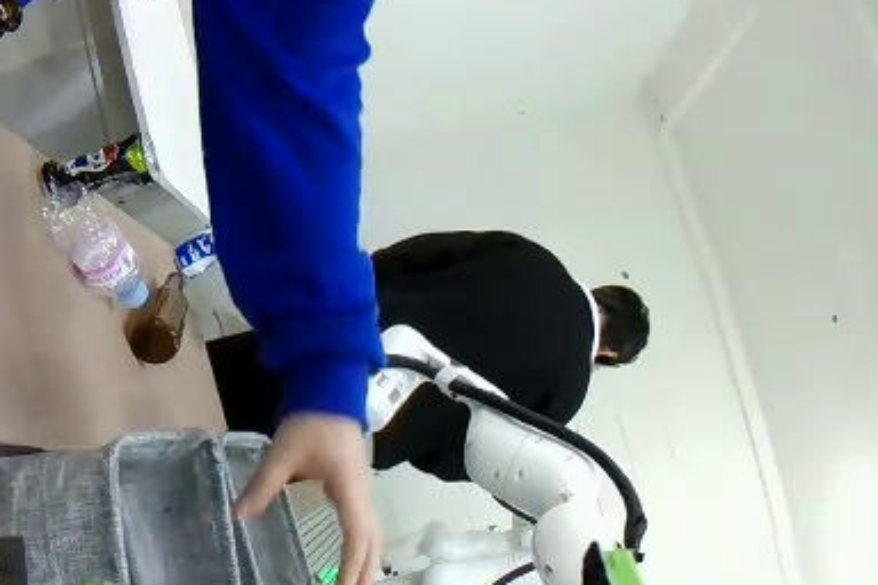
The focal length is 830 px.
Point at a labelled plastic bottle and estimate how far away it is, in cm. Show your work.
Pixel: (99, 250)
Opposite edges: (73, 266), (119, 233)
Size in pixels = √((119 - 73)² + (266 - 233)²) = 57 px
True size ≈ 5.6 cm
Distance = focal length · true size / size in pixels = 830 · 5.6 / 57 = 81.5 cm
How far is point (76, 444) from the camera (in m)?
0.687
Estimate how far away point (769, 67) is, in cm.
236.0
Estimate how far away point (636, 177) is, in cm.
356.9
